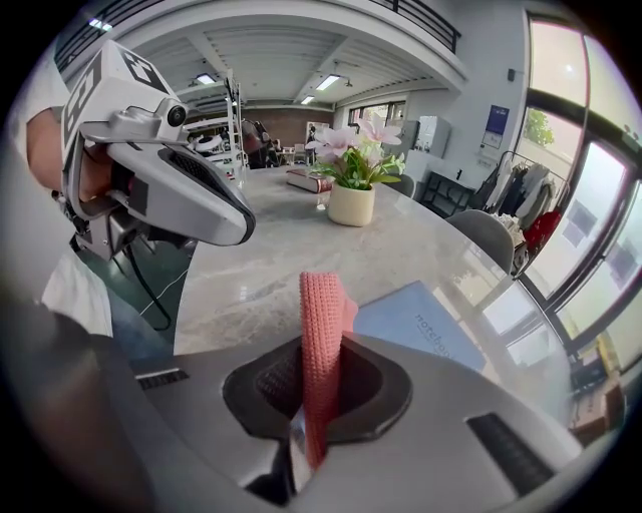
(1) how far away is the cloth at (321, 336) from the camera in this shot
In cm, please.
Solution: about 7.2 cm
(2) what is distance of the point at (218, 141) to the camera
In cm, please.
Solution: about 143.3 cm
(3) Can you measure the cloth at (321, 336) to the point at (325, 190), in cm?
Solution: about 48.8 cm
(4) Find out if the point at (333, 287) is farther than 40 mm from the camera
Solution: yes
